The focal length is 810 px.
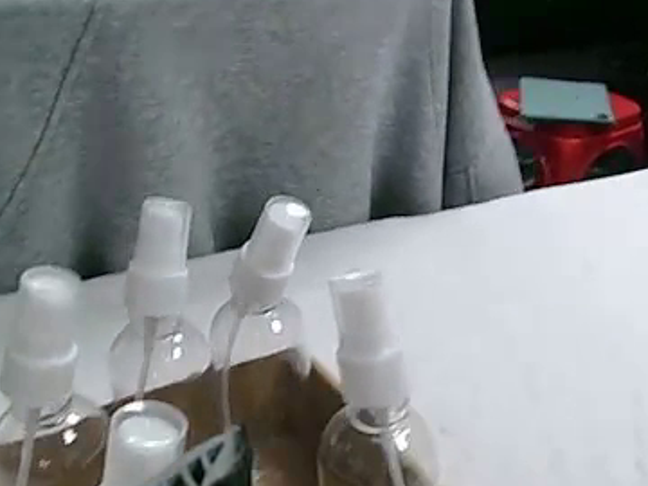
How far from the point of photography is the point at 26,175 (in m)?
0.548

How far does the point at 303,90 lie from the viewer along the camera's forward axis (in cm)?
60.7

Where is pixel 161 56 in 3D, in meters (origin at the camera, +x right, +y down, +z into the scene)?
(-0.107, -0.122, 0.537)

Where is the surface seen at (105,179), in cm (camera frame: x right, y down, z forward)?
(-15.1, -4.4, 56.4)

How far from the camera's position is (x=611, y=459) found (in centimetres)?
43.9

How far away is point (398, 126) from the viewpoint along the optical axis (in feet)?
2.183

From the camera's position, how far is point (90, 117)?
21.27 inches

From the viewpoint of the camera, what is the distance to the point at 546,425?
0.462m

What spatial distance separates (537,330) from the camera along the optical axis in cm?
53.9

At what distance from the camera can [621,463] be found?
43.6cm

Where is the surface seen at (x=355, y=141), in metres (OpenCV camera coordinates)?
(0.025, -0.081, 0.650)

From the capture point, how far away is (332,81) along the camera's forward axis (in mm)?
617
